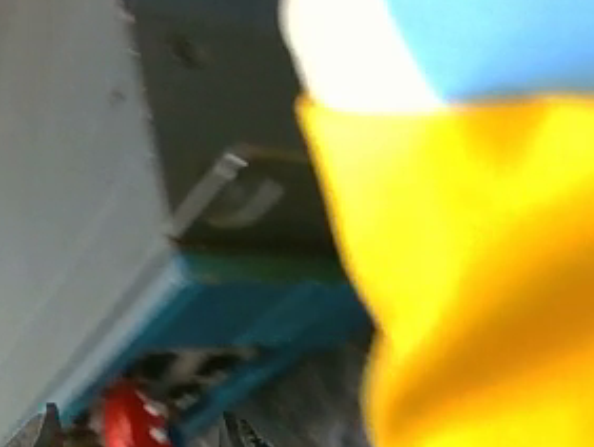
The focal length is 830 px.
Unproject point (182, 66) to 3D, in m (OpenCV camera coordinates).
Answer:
(-0.018, -0.024, 0.129)

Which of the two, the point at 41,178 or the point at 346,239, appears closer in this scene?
the point at 346,239

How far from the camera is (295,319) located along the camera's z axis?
13.6 cm

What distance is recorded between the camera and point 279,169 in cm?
10.3

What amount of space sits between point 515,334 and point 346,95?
0.023m

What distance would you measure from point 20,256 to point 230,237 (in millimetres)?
73

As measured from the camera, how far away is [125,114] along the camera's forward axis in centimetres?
12.5

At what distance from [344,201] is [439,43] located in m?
0.017

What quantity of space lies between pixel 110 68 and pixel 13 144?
55 millimetres

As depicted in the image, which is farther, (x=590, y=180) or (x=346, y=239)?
(x=346, y=239)

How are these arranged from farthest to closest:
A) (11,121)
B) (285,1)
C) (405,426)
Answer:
(11,121), (285,1), (405,426)

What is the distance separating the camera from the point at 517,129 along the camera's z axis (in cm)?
5.5

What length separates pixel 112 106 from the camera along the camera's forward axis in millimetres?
130

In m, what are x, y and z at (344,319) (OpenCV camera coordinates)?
(0.008, 0.016, 0.143)

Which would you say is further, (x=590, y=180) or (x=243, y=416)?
(x=243, y=416)

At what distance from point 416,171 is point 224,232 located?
0.054 meters

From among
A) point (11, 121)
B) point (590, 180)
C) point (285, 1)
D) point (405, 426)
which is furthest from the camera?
point (11, 121)

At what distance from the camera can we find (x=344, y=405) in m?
0.163

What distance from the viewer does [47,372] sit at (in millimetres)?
152

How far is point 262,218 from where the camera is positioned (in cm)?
11.2

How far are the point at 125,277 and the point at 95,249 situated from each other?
0.042 feet

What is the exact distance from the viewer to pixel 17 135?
172 mm

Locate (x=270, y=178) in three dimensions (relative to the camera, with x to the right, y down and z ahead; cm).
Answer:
(-0.3, -0.5, 10.4)
